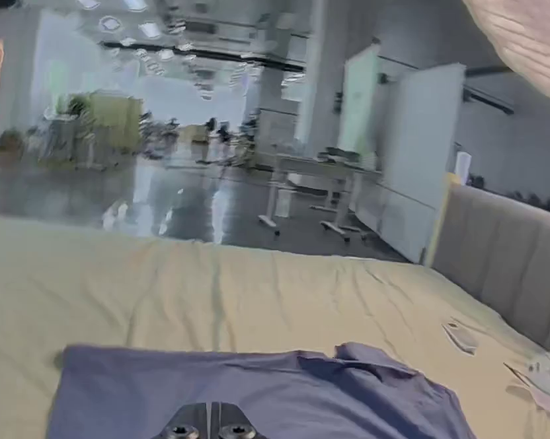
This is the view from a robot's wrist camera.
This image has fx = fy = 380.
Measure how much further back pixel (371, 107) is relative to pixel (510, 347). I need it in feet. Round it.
About 11 feet further away.
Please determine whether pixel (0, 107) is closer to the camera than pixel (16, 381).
No
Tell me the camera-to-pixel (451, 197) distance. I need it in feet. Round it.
Roughly 5 feet.
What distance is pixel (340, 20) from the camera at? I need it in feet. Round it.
20 feet.
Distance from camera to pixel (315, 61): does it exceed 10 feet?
Yes
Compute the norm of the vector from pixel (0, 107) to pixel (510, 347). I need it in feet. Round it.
26 feet
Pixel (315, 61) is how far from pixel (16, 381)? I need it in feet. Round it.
I get 22 feet.
